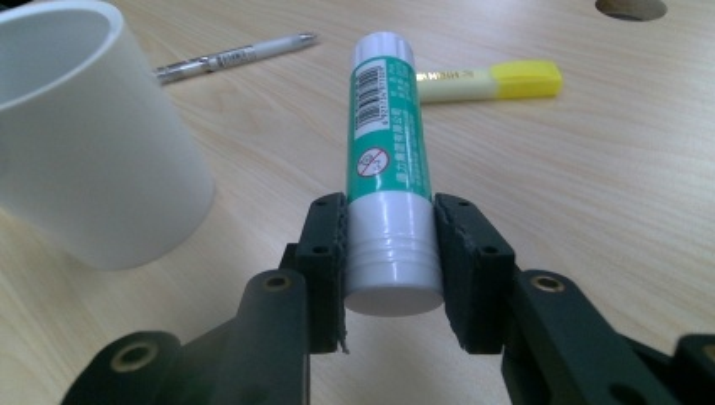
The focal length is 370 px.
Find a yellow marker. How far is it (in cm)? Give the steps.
Pixel: (498, 81)
Endpoints: (489, 66), (490, 98)
Size in the image = sqrt((490 - 489)^2 + (98 - 66)^2) = 32 px
Actual size ≈ 2.1 cm
Distance = focal length * actual size / size in the image = 370 * 2.1 / 32 = 24.3 cm
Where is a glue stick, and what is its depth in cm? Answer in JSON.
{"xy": [387, 169], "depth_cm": 9.9}
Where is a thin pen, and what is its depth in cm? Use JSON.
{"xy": [236, 56], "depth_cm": 28.8}
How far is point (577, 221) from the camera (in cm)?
17.7
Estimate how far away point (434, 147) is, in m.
0.217
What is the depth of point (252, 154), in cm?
22.8
